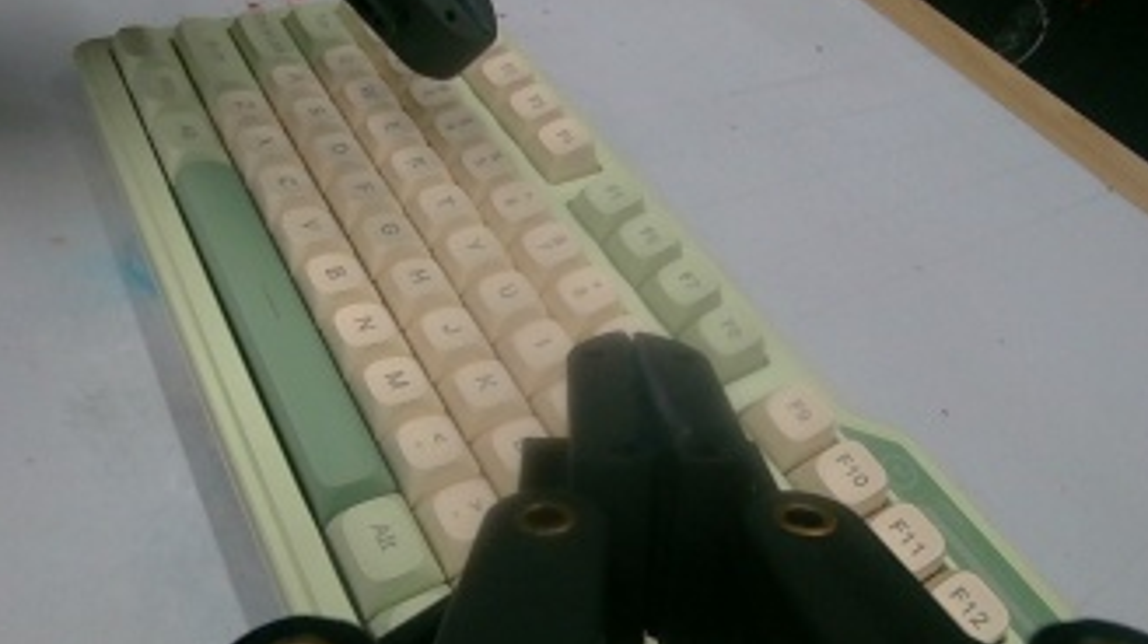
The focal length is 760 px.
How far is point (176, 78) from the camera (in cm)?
23.4
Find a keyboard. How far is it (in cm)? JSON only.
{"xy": [404, 229], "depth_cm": 21.1}
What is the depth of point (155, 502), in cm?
18.1
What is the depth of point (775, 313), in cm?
26.6
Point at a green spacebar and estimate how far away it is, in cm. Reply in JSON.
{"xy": [337, 456], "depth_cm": 16.7}
